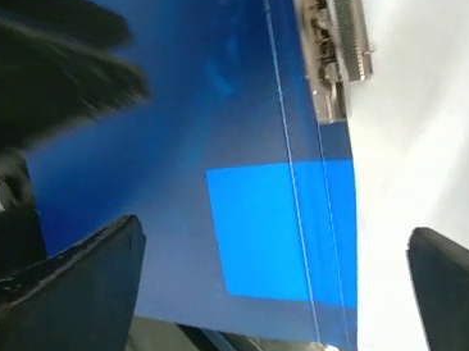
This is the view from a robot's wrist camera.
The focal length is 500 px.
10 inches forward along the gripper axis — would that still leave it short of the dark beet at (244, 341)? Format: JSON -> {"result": null}
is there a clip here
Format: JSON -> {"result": true}
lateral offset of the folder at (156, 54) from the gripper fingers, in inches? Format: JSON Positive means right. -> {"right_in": -2.6}
